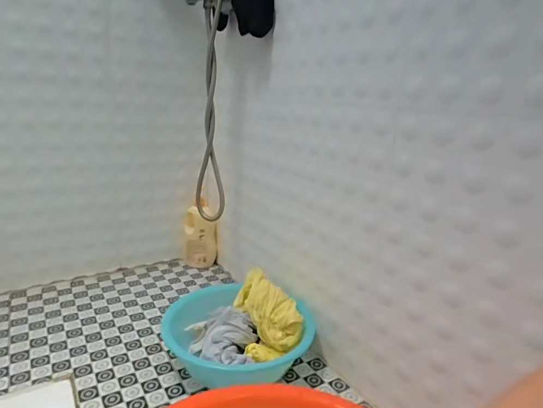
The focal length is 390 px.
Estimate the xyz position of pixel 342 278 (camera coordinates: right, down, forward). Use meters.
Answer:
(0.143, 0.151, 0.785)

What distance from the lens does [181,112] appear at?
3.427ft

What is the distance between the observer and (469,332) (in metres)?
0.563

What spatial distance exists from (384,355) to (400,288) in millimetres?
145

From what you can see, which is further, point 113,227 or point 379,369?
point 113,227

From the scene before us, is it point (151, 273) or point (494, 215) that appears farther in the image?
point (151, 273)

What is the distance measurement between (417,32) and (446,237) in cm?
29.9

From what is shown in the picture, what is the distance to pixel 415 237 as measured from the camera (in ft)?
2.026

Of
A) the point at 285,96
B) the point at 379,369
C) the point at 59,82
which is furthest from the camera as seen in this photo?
the point at 59,82

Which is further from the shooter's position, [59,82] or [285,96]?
[59,82]

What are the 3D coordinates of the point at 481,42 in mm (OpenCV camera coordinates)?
(269, -206, 496)

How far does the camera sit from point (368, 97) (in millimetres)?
642

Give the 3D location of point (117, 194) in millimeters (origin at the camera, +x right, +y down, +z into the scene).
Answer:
(-433, -27, 1089)

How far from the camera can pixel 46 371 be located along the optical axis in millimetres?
806

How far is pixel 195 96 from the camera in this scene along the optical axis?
1.024 meters

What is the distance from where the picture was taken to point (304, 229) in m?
0.854

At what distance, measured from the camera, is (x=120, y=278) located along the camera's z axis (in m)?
1.166

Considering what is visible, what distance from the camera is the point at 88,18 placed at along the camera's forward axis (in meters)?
0.891

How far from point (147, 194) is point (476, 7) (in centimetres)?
92.7

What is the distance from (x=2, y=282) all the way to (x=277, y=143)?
825 mm

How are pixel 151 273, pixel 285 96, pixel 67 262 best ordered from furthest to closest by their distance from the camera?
1. pixel 151 273
2. pixel 67 262
3. pixel 285 96

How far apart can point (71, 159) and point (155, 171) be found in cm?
21.8

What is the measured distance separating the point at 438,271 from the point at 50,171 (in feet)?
3.050
